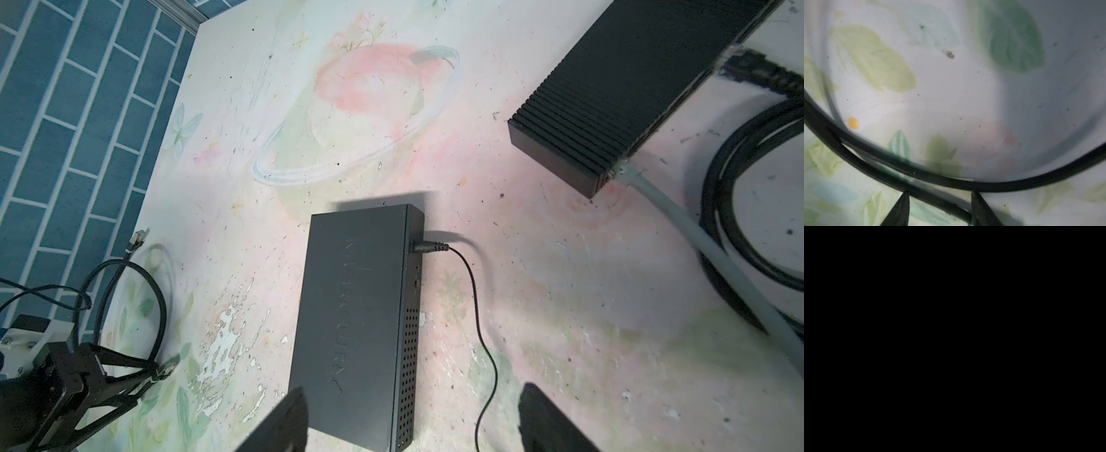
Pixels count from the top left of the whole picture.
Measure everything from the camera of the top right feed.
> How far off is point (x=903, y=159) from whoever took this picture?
Roughly 0.085m from the viewpoint.
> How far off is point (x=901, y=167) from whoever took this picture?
Roughly 0.084m from the viewpoint.
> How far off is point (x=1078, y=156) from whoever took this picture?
Roughly 0.089m from the viewpoint.
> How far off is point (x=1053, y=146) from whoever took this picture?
Roughly 0.087m from the viewpoint.
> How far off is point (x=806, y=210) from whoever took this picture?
Roughly 0.092m from the viewpoint.
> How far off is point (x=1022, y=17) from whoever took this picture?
Roughly 0.072m from the viewpoint.
